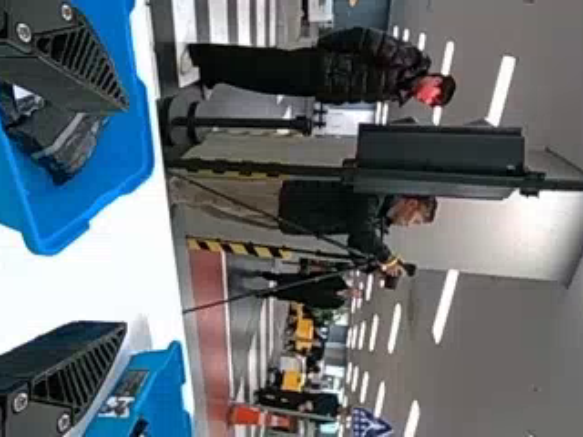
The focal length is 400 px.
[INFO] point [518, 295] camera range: 3.465 meters
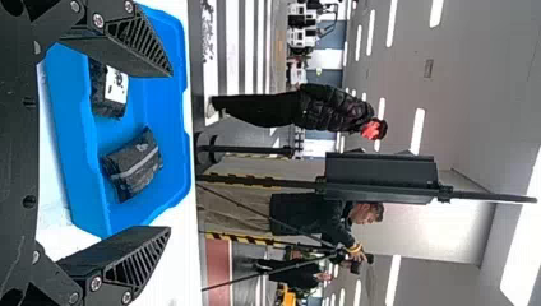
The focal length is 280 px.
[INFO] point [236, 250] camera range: 4.404 meters
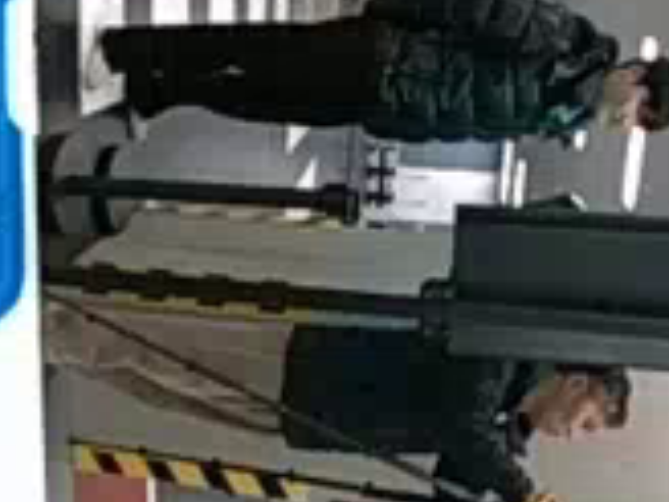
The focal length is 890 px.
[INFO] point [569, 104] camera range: 2.784 meters
